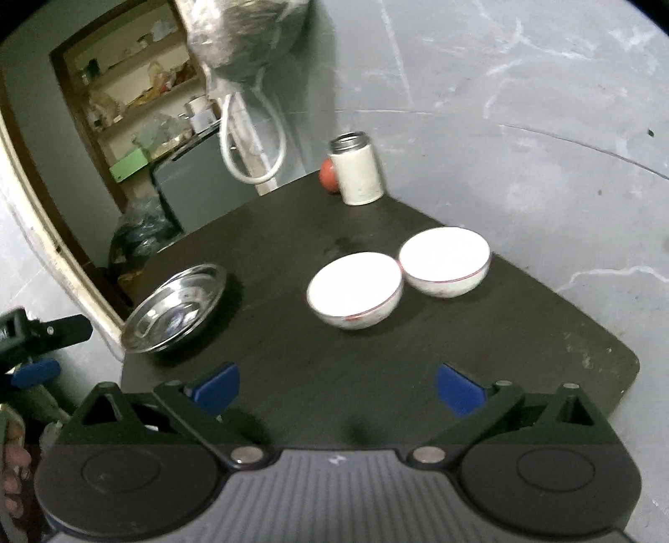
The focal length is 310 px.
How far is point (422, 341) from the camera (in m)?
0.252
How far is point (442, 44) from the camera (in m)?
0.204
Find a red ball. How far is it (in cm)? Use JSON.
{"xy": [328, 176], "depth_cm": 51.0}
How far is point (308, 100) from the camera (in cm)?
55.9
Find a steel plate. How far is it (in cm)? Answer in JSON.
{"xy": [176, 315], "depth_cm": 38.1}
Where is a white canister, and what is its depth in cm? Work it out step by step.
Position in the image: (358, 176)
Edge pixels: (336, 175), (377, 162)
Span in pixels = sqrt((377 - 336)^2 + (175 - 162)^2) = 43 px
Actual span ≈ 6.6 cm
Depth = focal length * actual span / span in pixels = 310 * 6.6 / 43 = 47.6 cm
